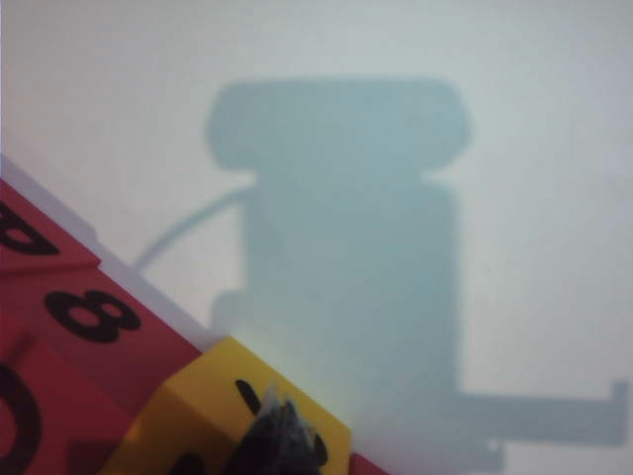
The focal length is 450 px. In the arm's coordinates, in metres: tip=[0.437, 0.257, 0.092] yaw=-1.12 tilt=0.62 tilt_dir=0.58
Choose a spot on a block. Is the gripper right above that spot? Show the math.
Block: pixel (34, 244)
Spot straight below the gripper: (310, 361)
Gap right in the picture: about -0.074 m
Gap up in the picture: about 0.035 m
Picture right, in the arm's axes = (cos(yaw), sin(yaw)) = (cos(-1.12), sin(-1.12)) = (0.436, -0.900)
Picture up, in the arm's axes = (-sin(yaw), cos(yaw)) = (0.900, 0.436)
Move = gap right * picture right + gap up * picture up = -0.074 * (0.436, -0.900) + 0.035 * (0.900, 0.436) = (-0.001, 0.082) m
Target = tip + move = (0.437, 0.257) + (-0.001, 0.082) = (0.436, 0.339) m
Distance to move = sqrt((-0.001)^2 + 0.082^2) = 0.082 m
Lined up (within 0.02 m)? 0.082 >= 0.02, so no
